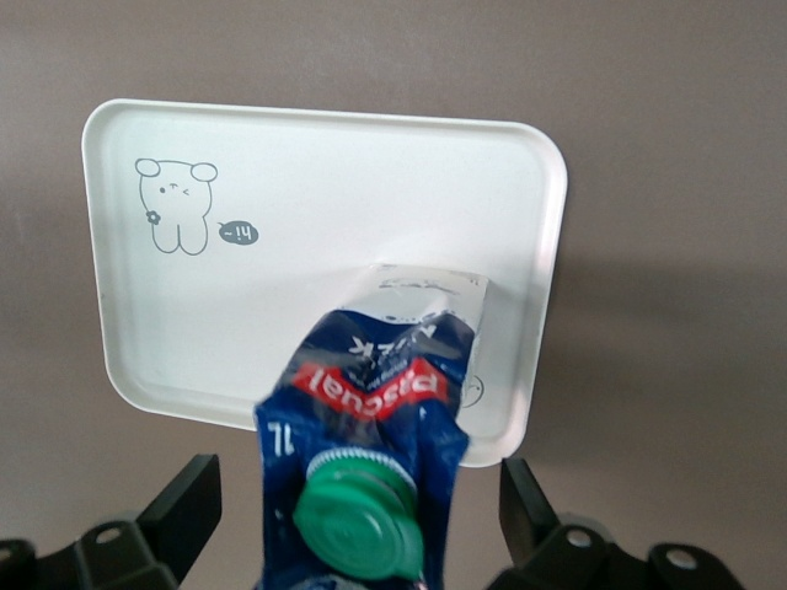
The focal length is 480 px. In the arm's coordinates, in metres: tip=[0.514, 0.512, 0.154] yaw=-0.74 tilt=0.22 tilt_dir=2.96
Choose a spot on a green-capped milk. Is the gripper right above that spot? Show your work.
Green-capped milk: pixel (368, 418)
Going straight down, the gripper lands at: (365, 470)
Error right in the image ≈ 0.009 m
Error up in the image ≈ 0.035 m
Image right, in the arm's axes = (cos(yaw), sin(yaw)) = (cos(-0.74), sin(-0.74)) = (0.738, -0.674)
Image up, in the arm's axes = (-sin(yaw), cos(yaw)) = (0.674, 0.738)
Move = error right × image right + error up × image up = 0.009 × (0.738, -0.674) + 0.035 × (0.674, 0.738) = (0.030, 0.020) m
Target = tip + move = (0.514, 0.512) + (0.030, 0.020) = (0.544, 0.532) m
Length of the move = √(0.030² + 0.020²) = 0.036 m
Lined up (within 0.02 m)? 0.036 ≥ 0.02, so no
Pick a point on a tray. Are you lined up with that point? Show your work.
Tray: pixel (308, 221)
Going straight down, the gripper lands at: (365, 470)
Error right in the image ≈ -0.075 m
Error up in the image ≈ 0.073 m
Image right, in the arm's axes = (cos(yaw), sin(yaw)) = (cos(-0.74), sin(-0.74)) = (0.738, -0.674)
Image up, in the arm's axes = (-sin(yaw), cos(yaw)) = (0.674, 0.738)
Move = error right × image right + error up × image up = -0.075 × (0.738, -0.674) + 0.073 × (0.674, 0.738) = (-0.006, 0.104) m
Target = tip + move = (0.514, 0.512) + (-0.006, 0.104) = (0.508, 0.616) m
Length of the move = √((-0.006)² + 0.104²) = 0.104 m
Lined up (within 0.02 m)? 0.104 ≥ 0.02, so no
